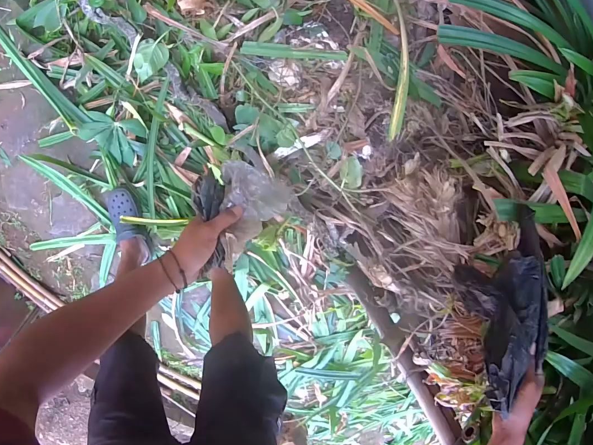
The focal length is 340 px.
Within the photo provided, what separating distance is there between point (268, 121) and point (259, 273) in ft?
1.894

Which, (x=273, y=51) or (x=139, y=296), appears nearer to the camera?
(x=139, y=296)

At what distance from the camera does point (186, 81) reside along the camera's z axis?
760 millimetres

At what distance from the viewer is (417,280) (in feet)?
2.883

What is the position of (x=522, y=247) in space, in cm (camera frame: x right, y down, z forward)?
(40.4, 4.2, 50.4)

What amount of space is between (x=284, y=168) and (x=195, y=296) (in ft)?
1.991

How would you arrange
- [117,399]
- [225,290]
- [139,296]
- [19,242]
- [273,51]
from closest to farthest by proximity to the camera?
[139,296]
[117,399]
[273,51]
[225,290]
[19,242]

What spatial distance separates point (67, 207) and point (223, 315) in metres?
0.674

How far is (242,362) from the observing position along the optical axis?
0.660 m

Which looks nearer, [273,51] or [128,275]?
[128,275]

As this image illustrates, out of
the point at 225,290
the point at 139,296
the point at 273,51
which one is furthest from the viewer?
the point at 225,290

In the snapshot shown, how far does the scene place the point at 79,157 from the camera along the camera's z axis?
2.969ft

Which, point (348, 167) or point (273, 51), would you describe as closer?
point (273, 51)

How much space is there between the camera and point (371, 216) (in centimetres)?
96.0

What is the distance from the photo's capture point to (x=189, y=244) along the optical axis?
1.414 feet

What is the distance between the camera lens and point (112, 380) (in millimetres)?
573

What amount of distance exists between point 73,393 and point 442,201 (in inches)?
66.18

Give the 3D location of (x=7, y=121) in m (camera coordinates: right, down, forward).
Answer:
(-0.952, -0.357, 0.807)

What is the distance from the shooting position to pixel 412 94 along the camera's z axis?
32.26 inches

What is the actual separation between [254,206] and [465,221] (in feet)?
1.803

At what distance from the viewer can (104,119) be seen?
85.2 centimetres

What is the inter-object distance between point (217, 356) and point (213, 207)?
1.294ft

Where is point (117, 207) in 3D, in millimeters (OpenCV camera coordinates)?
(-546, -49, 944)
